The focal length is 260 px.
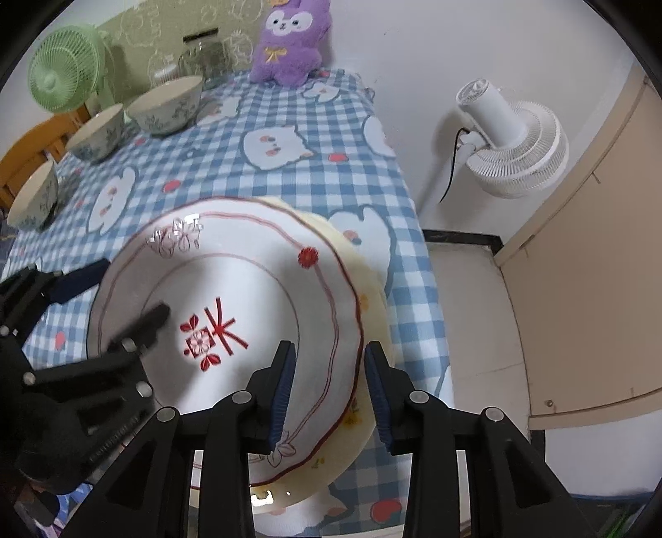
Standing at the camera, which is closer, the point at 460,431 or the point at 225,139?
the point at 460,431

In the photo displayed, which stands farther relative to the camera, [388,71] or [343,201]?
[388,71]

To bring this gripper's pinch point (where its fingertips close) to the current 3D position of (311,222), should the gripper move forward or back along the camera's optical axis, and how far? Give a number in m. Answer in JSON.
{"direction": "forward", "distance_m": 0.019}

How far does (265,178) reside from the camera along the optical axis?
0.242 metres

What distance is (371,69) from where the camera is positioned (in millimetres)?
427

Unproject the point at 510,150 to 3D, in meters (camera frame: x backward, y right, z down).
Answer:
(-0.388, 0.390, -0.288)

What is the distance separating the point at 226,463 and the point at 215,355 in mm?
97

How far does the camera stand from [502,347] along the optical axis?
0.931 meters

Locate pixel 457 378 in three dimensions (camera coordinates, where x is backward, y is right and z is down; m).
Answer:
(-0.877, 0.514, 0.373)

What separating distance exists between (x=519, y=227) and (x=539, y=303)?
38.1cm

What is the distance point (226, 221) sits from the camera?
0.152 m

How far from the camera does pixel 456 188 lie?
0.811 meters

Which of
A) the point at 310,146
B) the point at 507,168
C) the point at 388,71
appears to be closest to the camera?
the point at 310,146

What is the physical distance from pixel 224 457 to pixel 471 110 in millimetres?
592

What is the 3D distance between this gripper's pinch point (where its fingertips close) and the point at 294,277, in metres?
0.049

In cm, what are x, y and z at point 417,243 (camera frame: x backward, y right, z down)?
(-22.0, 8.0, -3.7)

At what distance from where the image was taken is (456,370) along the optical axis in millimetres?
890

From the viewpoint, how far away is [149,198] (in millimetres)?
227

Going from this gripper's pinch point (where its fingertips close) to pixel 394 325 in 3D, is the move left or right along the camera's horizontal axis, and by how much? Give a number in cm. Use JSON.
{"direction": "right", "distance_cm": 4.8}

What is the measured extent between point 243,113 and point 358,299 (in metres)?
0.349

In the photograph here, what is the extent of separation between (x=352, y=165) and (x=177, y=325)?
0.764 feet

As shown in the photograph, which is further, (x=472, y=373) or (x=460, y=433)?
(x=472, y=373)

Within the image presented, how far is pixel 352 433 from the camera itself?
112 millimetres

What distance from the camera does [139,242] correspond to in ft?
0.445

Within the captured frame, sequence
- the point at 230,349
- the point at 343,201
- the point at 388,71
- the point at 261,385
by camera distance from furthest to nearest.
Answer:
the point at 388,71 → the point at 343,201 → the point at 230,349 → the point at 261,385

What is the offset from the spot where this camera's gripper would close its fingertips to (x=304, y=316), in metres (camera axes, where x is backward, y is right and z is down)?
(-0.012, -0.015, -0.019)

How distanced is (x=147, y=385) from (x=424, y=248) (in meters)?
0.230
